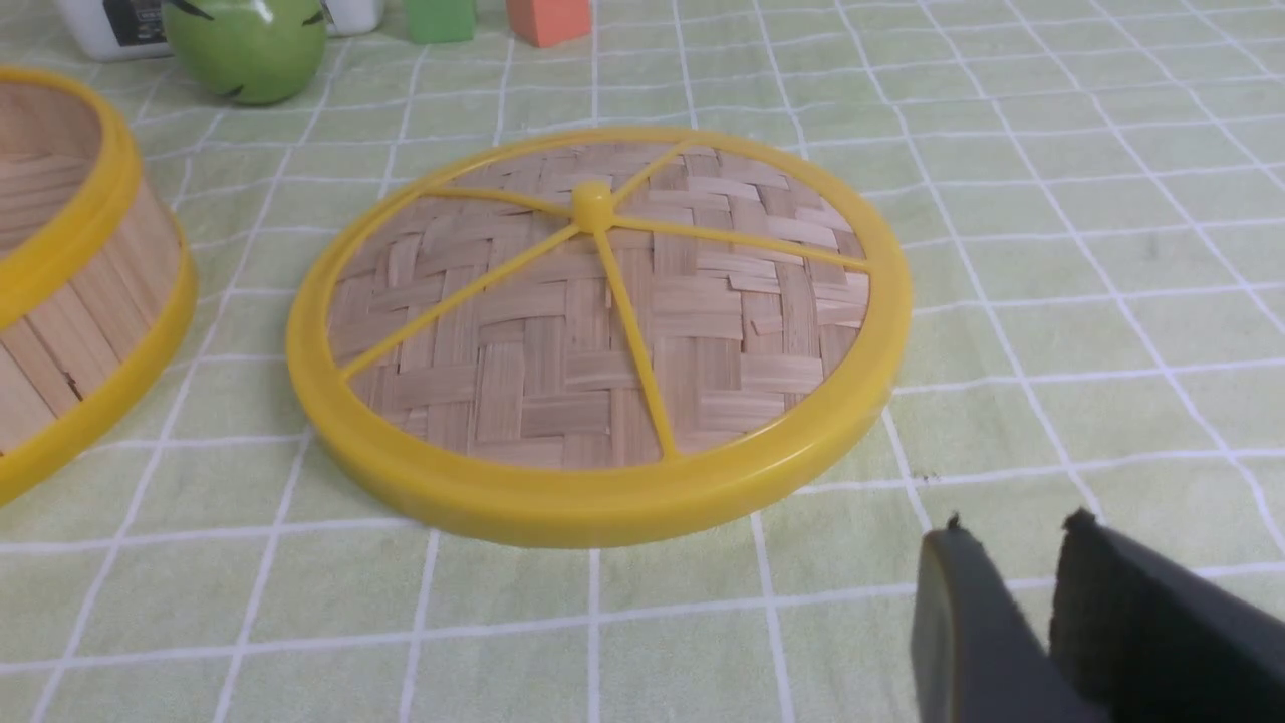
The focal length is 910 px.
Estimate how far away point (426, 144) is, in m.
0.448
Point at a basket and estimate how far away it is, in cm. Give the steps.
Position in the image: (595, 334)
Endpoints: (297, 389), (909, 287)
Size in the image = √((909 − 297)² + (389 − 287)²) = 620 px
True size ≈ 20.9 cm
Depth = focal length × true size / size in the image = 910 × 20.9 / 620 = 30.7 cm
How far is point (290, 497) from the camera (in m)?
0.290
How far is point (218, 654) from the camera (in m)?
0.252
